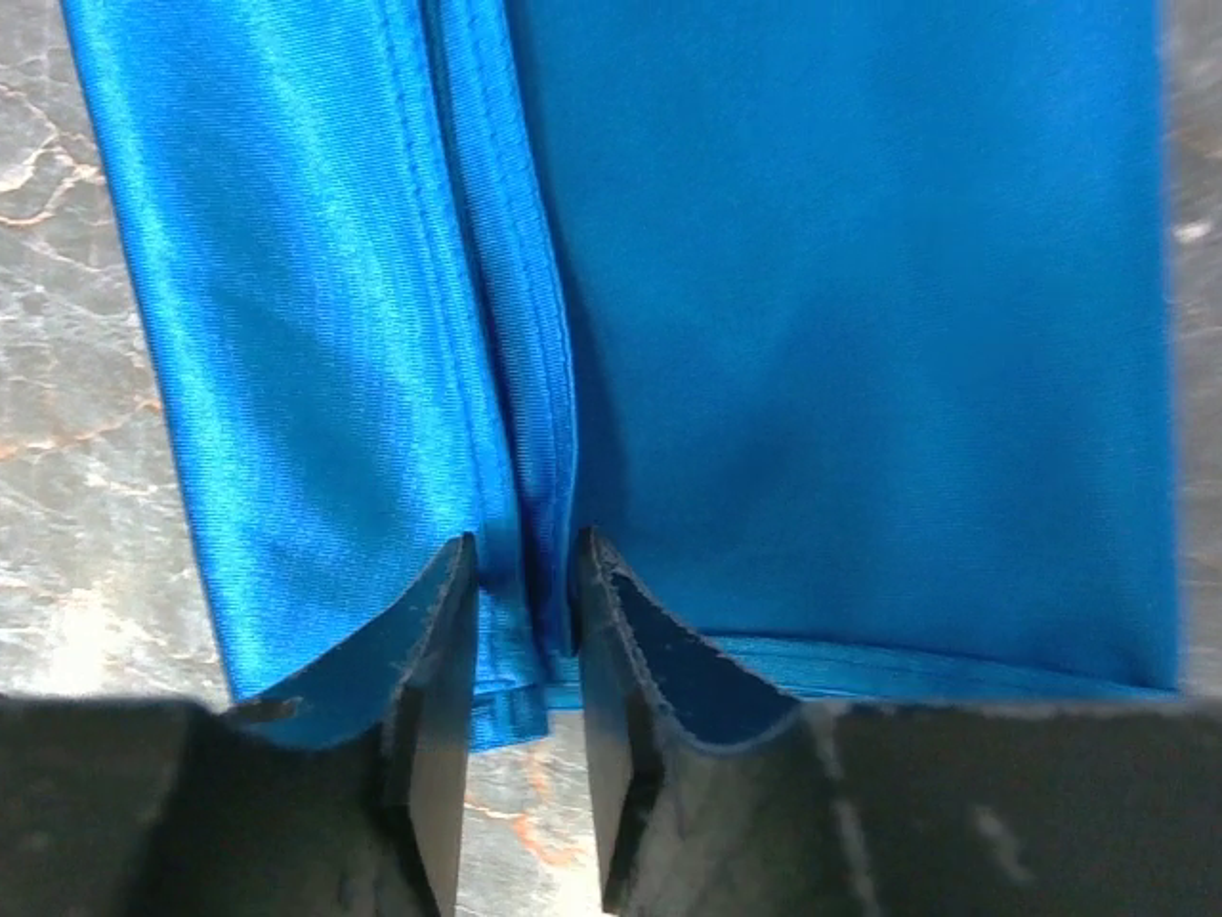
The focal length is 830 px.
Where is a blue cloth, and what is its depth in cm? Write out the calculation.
Pixel: (684, 272)
Edge pixels: (158, 377), (1166, 342)
Apparent size = sqrt((1166 - 158)^2 + (377 - 342)^2) = 1009 px
True size: about 16.9 cm
Distance = focal length * true size / apparent size = 830 * 16.9 / 1009 = 13.9 cm
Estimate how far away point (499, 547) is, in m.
0.150
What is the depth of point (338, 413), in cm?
15.2
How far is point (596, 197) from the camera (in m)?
0.138
